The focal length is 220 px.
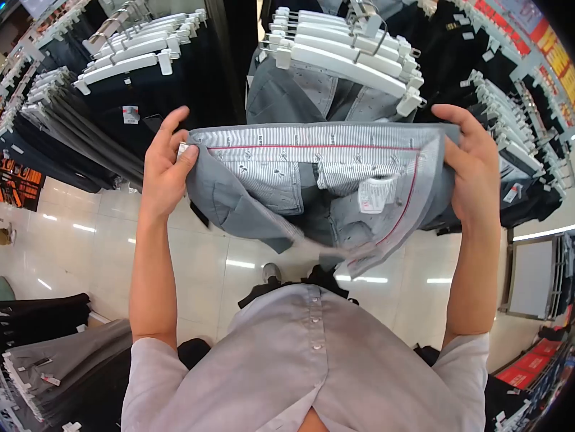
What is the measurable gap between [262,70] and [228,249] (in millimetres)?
1205

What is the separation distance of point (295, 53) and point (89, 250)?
222.6 centimetres

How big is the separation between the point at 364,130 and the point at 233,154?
0.488 ft

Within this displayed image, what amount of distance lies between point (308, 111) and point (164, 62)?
13.13 inches

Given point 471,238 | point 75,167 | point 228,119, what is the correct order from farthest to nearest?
1. point 75,167
2. point 228,119
3. point 471,238

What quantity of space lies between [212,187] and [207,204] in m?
0.051

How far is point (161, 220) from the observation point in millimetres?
250

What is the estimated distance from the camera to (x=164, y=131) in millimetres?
214

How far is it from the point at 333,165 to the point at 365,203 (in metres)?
0.060

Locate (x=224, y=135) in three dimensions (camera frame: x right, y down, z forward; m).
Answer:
(-0.073, -0.095, 0.242)

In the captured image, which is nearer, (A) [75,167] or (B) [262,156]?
(B) [262,156]

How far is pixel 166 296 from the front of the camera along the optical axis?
0.912 feet

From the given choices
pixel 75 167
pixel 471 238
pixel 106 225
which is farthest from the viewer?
pixel 106 225

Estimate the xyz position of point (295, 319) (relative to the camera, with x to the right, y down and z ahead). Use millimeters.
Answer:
(16, 173, 344)

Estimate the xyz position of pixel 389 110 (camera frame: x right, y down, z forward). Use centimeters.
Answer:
(23.3, -23.2, 41.6)

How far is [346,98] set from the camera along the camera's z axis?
0.412 m

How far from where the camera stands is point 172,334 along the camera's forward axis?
0.295 metres

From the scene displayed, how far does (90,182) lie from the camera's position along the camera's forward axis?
1.119 meters

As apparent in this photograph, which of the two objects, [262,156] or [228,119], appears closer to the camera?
[262,156]

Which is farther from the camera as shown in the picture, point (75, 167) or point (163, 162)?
point (75, 167)

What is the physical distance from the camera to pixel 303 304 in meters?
0.396

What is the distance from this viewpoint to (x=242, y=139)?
0.785 feet

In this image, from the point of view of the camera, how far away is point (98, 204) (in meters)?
1.356
